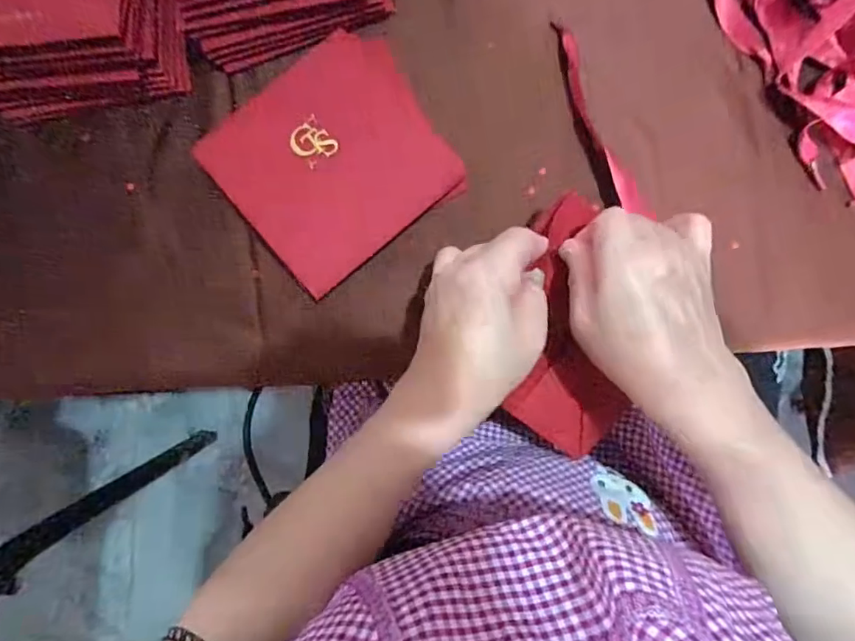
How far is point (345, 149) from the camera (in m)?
0.36
